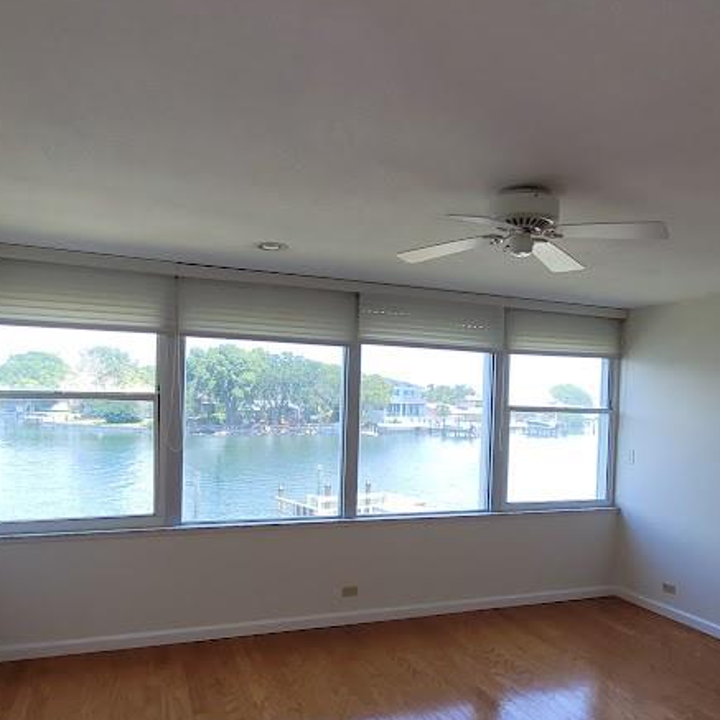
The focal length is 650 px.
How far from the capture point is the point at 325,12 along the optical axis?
1.46 meters

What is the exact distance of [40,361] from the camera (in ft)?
12.8

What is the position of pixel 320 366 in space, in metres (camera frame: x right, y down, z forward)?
(-0.27, 0.06, 4.52)

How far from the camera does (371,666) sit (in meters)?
3.68

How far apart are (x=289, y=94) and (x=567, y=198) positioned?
47.7 inches

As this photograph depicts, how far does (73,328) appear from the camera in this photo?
395cm

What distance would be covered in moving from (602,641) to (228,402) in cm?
291

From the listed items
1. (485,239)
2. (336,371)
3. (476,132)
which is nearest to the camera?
(476,132)

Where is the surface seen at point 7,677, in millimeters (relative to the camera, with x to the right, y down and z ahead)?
(-1886, 1711, 3444)

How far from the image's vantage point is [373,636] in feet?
13.6

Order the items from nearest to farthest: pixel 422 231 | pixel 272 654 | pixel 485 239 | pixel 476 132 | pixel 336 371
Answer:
pixel 476 132, pixel 485 239, pixel 422 231, pixel 272 654, pixel 336 371

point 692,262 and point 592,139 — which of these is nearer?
point 592,139

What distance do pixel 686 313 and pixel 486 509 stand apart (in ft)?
6.79

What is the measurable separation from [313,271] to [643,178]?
7.45 feet

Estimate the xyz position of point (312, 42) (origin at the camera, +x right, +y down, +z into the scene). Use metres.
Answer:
(-0.11, -0.73, 1.57)

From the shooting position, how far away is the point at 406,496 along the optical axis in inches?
185

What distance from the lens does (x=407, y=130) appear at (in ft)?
6.66

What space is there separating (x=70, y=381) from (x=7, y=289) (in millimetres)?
602

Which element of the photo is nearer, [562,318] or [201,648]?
[201,648]

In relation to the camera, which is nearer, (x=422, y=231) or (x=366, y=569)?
(x=422, y=231)

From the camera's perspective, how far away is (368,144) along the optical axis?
2148 millimetres

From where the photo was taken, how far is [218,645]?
394 cm

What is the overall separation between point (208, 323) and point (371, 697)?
241 cm
